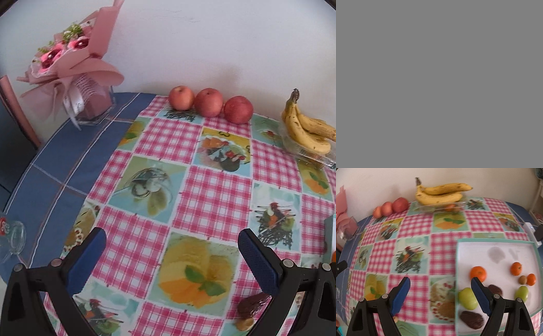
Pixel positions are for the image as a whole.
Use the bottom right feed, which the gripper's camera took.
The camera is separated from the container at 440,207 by 29 cm.
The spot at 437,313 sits 17 cm from the camera.
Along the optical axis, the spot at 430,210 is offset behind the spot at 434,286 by 10 cm.
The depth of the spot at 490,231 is 25 cm.
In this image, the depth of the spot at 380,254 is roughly 27 cm.
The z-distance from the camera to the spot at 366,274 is 24 cm.
